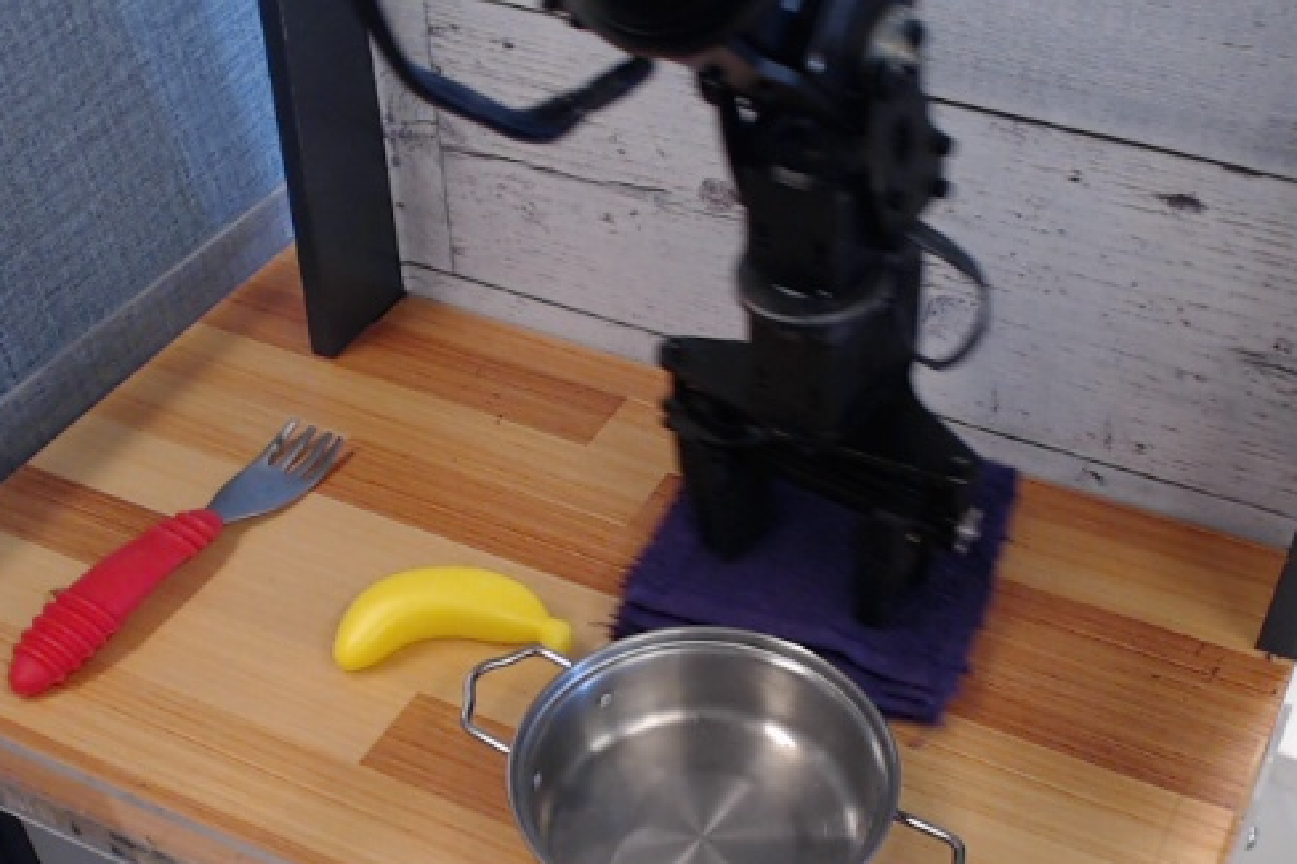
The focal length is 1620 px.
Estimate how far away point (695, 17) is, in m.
0.288
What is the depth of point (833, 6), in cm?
32.8
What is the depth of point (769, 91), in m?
0.347
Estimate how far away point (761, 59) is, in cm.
32.4
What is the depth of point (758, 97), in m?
0.362
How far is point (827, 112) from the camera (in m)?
0.350
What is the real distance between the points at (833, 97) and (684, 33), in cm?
6.2
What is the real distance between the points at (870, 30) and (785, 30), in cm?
2.9
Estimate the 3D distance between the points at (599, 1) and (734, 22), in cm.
2.5
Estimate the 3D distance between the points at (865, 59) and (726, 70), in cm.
3.4
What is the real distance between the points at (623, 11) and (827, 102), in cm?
6.5
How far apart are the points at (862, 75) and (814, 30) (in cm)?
2.4
